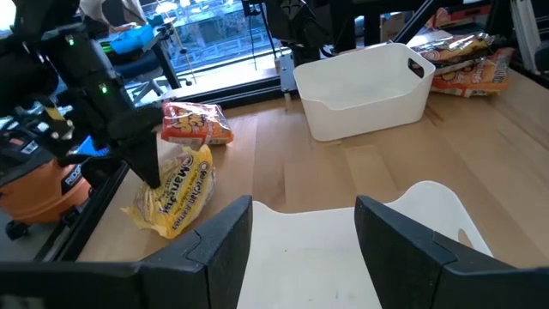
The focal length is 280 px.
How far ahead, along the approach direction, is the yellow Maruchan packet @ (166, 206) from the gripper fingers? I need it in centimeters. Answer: 20.9 centimetres
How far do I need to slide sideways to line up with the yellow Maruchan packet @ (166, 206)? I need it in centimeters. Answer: 15.0 centimetres left
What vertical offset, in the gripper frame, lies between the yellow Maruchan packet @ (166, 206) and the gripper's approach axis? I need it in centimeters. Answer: 12.1 centimetres down
